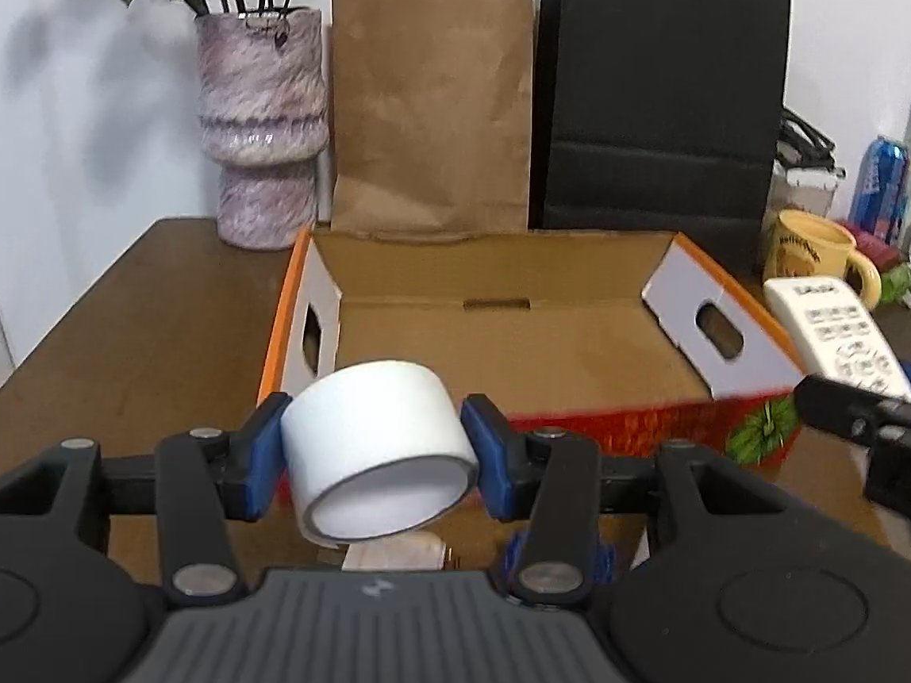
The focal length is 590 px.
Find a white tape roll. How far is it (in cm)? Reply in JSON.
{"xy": [376, 445], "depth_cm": 11.1}
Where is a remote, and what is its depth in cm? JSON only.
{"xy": [839, 339], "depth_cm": 17.7}
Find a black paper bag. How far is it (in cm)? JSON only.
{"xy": [662, 88], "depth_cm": 50.8}
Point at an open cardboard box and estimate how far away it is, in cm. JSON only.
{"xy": [509, 343], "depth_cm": 45.6}
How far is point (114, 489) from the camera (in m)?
0.092
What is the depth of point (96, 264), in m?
0.768
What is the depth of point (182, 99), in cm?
66.2
